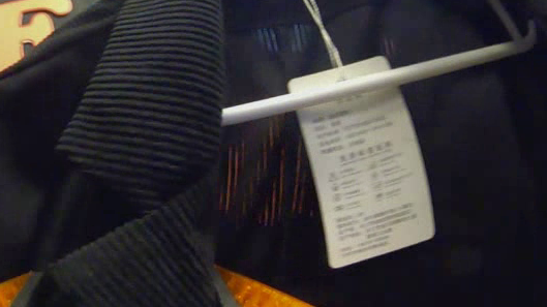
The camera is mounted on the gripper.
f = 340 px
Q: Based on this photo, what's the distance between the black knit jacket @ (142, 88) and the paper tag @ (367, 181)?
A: 99 mm
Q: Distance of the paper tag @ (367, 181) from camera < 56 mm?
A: no
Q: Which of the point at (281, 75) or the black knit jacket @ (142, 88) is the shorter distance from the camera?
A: the black knit jacket @ (142, 88)
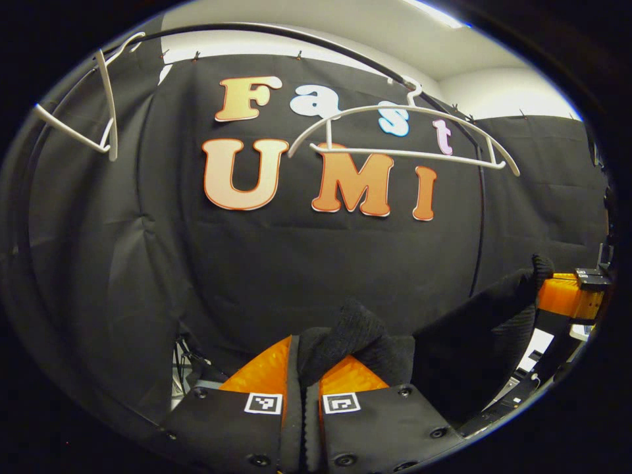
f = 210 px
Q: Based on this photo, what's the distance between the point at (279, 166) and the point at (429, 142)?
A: 773 mm
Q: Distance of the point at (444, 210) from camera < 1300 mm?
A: yes
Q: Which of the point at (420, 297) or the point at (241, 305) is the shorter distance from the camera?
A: the point at (241, 305)
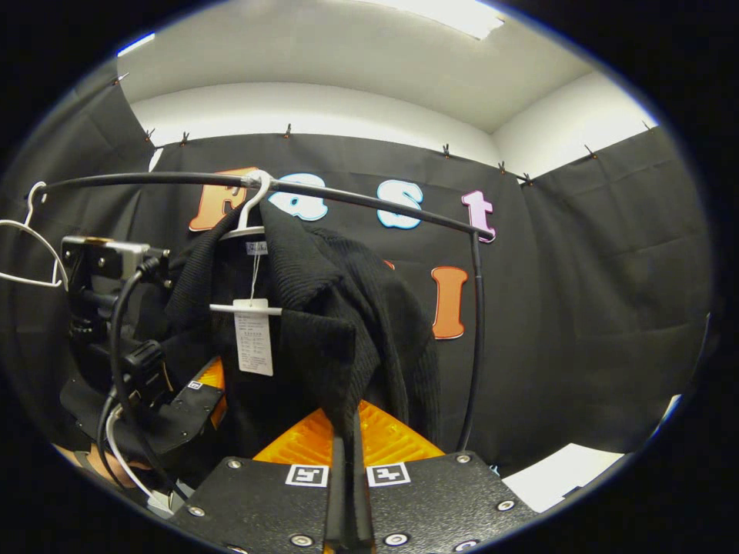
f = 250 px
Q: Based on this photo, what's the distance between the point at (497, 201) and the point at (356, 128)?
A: 1217 mm
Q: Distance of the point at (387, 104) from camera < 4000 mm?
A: yes
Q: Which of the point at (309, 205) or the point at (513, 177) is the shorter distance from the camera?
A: the point at (309, 205)
